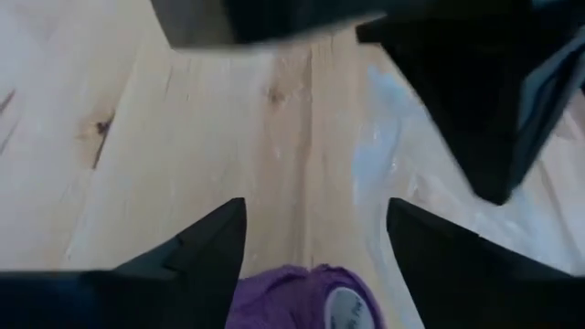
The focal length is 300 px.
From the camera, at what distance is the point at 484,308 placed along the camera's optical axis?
0.061 m

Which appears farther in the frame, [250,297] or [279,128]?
[279,128]

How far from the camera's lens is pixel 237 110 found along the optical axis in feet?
0.701

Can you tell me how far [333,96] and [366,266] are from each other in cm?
13.5

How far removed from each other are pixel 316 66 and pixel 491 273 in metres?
0.226

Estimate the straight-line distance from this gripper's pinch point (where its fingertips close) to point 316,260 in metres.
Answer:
0.087

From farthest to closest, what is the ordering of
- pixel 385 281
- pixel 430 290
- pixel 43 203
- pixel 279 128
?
pixel 279 128 > pixel 385 281 > pixel 43 203 > pixel 430 290

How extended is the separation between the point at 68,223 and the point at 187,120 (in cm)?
8.8

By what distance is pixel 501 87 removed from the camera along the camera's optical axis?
82 millimetres

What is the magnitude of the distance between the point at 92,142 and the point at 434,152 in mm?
255

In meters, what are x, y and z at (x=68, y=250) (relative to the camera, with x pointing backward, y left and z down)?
(-0.147, 0.111, 0.043)

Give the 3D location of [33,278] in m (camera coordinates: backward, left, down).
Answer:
(-0.036, 0.031, 0.014)

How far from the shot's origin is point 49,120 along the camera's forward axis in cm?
17.0

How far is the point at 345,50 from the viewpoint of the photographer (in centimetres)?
27.9

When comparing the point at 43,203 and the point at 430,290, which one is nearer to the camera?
the point at 430,290

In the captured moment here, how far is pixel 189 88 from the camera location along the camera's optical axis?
0.209 meters

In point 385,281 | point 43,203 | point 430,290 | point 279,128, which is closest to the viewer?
point 430,290

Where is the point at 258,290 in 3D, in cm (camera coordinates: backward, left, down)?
(-17.0, 1.9, 7.2)

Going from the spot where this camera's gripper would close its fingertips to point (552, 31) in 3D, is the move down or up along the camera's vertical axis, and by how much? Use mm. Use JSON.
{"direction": "up", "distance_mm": 48}

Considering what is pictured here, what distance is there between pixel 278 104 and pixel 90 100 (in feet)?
0.400

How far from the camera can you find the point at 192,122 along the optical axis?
0.651ft

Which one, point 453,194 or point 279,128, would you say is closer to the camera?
point 279,128

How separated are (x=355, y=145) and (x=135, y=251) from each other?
16.4 centimetres

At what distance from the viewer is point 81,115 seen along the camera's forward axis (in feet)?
0.581

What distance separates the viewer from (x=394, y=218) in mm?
101

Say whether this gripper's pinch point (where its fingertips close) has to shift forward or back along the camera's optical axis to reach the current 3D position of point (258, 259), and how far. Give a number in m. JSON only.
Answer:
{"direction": "forward", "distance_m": 0.065}

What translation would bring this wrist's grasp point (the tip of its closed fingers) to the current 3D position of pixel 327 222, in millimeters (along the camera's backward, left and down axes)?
(-89, -13, 21)
